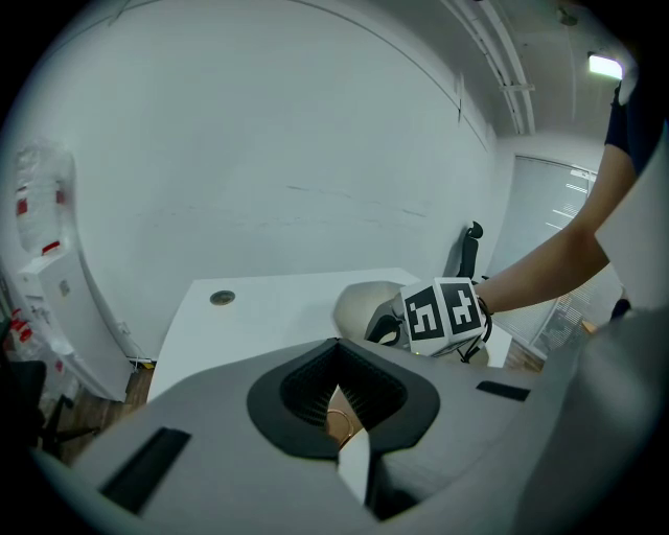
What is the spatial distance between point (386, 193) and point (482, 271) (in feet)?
8.95

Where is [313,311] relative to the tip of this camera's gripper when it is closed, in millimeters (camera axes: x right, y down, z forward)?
(-68, 71, 303)

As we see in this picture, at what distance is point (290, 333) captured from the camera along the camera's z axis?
32.8cm

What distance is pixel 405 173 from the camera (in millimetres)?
903

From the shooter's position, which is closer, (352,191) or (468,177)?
(352,191)

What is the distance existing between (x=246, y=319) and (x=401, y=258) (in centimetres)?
111.3

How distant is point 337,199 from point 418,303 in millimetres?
715

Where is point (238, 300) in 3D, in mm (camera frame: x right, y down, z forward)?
(-264, 95, 389)

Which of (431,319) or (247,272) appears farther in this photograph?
(247,272)

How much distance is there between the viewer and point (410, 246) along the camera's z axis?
116.3 cm

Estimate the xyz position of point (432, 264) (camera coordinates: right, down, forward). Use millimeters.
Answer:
(971, -11, 1442)

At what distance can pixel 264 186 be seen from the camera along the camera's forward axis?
596 mm

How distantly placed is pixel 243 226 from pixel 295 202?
25.4 cm

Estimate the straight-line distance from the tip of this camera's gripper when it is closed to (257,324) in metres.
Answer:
0.30

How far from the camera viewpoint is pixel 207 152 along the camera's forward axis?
43.7 centimetres

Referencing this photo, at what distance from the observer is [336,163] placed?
0.69 metres

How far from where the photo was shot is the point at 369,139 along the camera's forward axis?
718 millimetres

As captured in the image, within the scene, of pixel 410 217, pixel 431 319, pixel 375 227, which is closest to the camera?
pixel 431 319

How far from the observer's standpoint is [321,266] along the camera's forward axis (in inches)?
33.66

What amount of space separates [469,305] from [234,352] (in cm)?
37.3

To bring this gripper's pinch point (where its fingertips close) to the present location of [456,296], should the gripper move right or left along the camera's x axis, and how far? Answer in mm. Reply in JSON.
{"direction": "right", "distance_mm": 117}

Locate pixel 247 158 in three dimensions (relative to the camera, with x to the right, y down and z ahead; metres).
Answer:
(-0.358, -0.439, 0.520)

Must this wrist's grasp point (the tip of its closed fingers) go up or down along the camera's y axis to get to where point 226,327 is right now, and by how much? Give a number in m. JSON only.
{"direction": "down", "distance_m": 0.083}

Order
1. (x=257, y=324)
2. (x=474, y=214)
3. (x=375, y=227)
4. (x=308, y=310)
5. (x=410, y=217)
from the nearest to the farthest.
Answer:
(x=257, y=324), (x=308, y=310), (x=375, y=227), (x=410, y=217), (x=474, y=214)

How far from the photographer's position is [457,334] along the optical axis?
118 millimetres

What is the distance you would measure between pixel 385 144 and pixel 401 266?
870 mm

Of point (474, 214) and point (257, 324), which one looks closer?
point (257, 324)
